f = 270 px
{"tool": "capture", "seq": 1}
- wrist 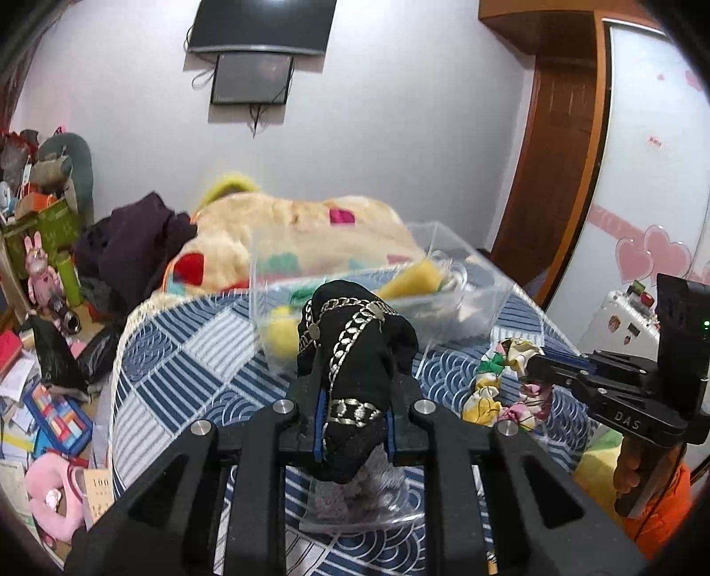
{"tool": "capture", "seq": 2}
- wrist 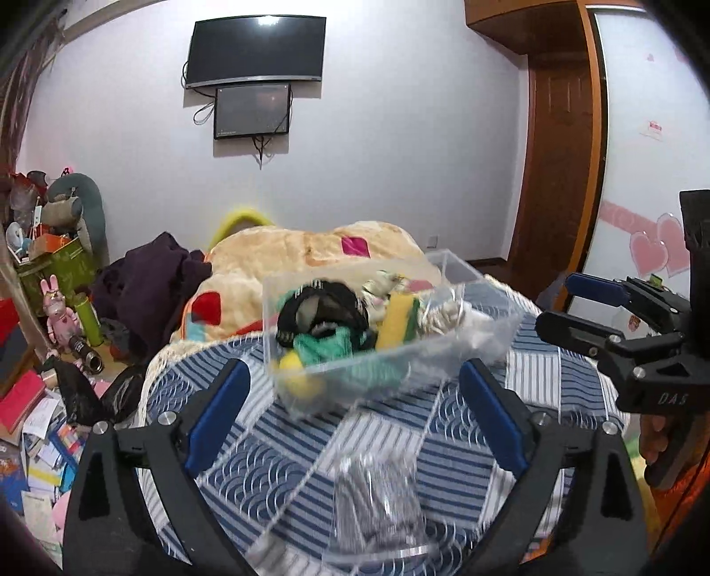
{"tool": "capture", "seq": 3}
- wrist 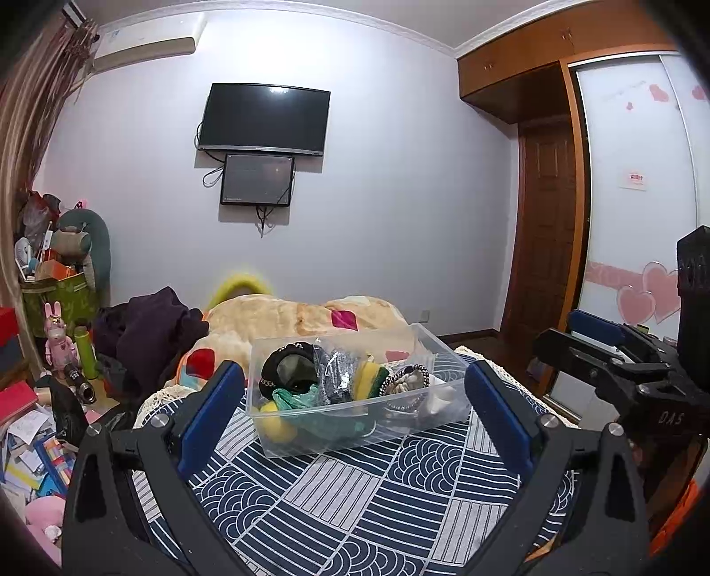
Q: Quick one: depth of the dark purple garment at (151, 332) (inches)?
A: 21.6
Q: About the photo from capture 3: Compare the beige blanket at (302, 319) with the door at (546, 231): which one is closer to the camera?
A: beige blanket
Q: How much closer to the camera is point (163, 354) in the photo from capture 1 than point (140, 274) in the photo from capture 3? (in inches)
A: 41.0
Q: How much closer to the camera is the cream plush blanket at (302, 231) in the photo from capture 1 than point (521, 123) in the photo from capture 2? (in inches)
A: 56.0
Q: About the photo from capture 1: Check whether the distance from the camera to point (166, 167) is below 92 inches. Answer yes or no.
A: yes
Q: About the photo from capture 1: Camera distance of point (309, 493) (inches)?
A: 5.9
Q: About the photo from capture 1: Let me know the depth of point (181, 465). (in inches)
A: 1.9
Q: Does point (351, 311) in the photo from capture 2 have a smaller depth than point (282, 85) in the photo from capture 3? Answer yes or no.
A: yes
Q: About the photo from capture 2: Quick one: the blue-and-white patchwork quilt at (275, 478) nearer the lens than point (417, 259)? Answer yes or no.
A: yes
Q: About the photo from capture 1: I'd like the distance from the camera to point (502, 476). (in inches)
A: 2.0
